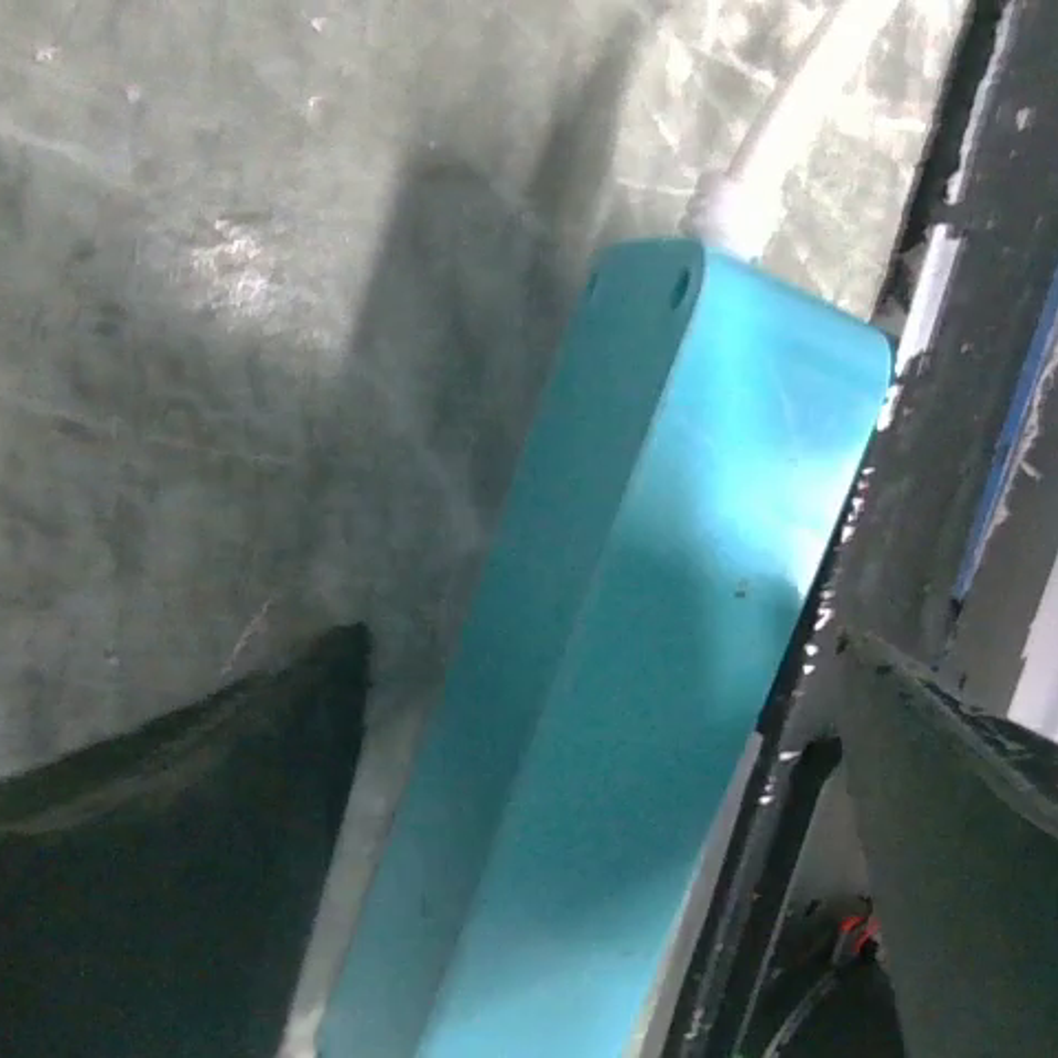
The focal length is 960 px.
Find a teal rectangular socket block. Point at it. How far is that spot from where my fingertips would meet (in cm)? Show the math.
Where the fingertips would meet: pixel (597, 647), depth ≈ 14.9 cm
Teal rectangular socket block: pixel (706, 417), depth ≈ 12.7 cm
Forward = object depth - fingertip depth = 12.7 - 14.9 = -2.2 cm
Right of the fingertips ≈ 1.5 cm
Down from the fingertips ≈ -3.3 cm
Straight-line distance = sqrt(forward^2 + right^2 + down^2) = sqrt((-2.2)^2 + 1.5^2 + (-3.3)^2) = 4.2 cm
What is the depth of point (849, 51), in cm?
17.6
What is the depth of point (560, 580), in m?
0.135
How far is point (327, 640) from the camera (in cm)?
13.9
